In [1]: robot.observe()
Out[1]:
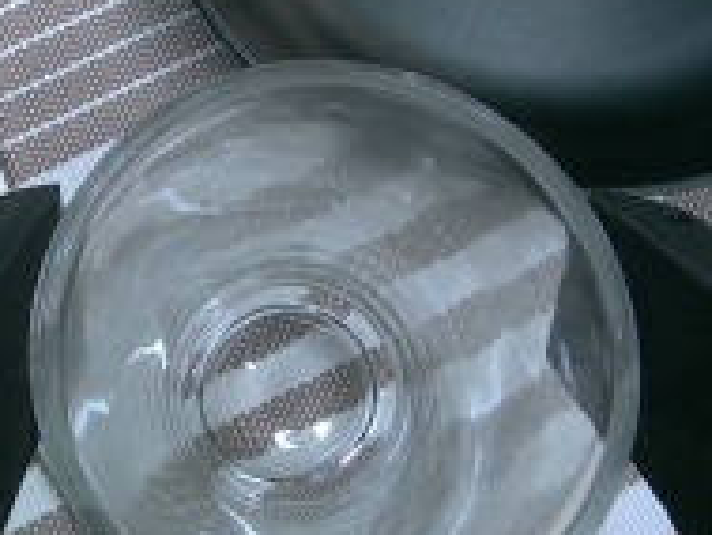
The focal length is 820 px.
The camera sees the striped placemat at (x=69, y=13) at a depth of 0.21 metres.
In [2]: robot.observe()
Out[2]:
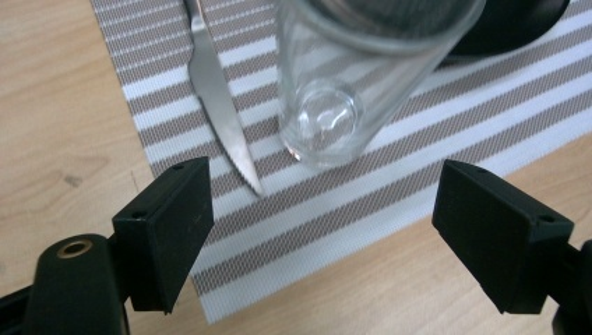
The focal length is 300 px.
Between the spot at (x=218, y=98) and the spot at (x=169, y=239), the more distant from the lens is the spot at (x=218, y=98).
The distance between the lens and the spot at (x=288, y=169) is 0.18 metres.
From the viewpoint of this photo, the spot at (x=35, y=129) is 0.18 metres away.
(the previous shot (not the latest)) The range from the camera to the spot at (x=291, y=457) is 0.19 metres.
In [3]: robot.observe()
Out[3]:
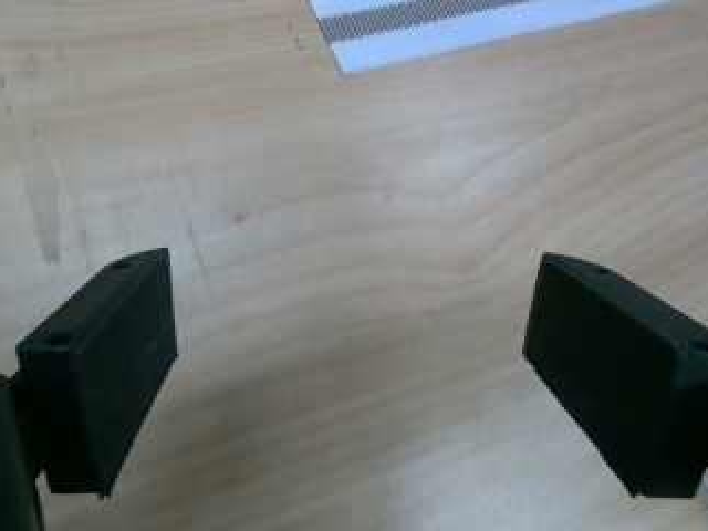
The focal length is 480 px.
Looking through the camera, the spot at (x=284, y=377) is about 0.13 metres away.
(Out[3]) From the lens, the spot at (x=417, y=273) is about 0.15 metres away.
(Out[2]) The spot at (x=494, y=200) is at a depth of 0.07 metres.
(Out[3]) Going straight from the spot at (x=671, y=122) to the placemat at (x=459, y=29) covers 0.09 metres.
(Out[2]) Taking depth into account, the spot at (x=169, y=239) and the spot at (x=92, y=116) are 0.15 metres apart.
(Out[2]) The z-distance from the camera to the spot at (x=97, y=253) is 0.06 metres.
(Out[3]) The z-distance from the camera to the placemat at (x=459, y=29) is 0.18 metres.
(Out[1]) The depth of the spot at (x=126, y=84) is 0.21 metres.
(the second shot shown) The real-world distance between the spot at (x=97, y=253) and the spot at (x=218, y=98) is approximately 0.14 metres.
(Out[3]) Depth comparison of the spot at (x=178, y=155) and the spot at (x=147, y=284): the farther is the spot at (x=178, y=155).
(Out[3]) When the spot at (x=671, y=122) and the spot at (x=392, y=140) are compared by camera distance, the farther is the spot at (x=671, y=122).
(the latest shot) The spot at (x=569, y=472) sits 0.14 metres from the camera.
